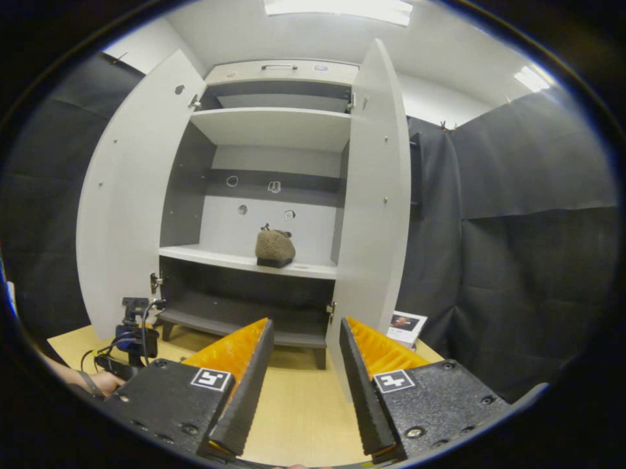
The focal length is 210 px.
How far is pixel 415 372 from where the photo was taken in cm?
6.3

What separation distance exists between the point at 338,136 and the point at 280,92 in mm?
265

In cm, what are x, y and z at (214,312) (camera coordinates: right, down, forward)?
(-27.2, 24.5, 49.3)

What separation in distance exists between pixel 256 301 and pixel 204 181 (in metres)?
0.514

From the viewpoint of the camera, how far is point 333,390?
1.171ft

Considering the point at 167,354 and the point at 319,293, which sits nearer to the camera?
the point at 167,354

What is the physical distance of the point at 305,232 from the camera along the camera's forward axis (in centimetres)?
72.3

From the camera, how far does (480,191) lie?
2.660 feet

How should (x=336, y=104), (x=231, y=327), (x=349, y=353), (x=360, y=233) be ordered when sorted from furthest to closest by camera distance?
(x=336, y=104) > (x=231, y=327) > (x=360, y=233) > (x=349, y=353)

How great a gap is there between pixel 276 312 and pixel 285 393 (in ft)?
0.928

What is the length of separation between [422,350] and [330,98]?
100.2cm

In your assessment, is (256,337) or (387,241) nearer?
(256,337)

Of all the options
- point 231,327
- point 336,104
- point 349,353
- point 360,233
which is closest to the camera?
point 349,353

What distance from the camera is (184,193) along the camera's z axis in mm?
543

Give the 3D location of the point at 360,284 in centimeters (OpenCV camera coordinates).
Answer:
(6.9, 8.2, 28.9)

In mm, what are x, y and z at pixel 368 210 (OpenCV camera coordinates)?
(81, -41, 298)

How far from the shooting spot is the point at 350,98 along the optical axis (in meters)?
0.528

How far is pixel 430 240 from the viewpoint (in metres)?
0.987

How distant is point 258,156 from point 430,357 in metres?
1.000

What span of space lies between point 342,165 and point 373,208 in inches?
17.38

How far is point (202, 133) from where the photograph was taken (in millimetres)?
547

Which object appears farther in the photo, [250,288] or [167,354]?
[250,288]

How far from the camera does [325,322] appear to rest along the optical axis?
53.9 centimetres
